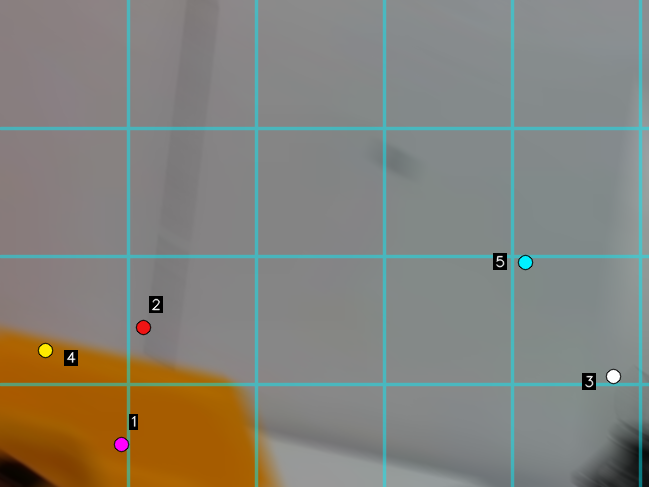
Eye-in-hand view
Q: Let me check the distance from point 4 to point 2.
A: 31.1cm
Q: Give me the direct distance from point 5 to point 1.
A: 41.1cm
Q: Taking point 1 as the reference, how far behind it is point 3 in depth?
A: 190.1cm
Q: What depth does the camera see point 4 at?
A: 57.2cm
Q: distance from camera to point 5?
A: 82.8cm
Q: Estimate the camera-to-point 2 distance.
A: 88.2cm
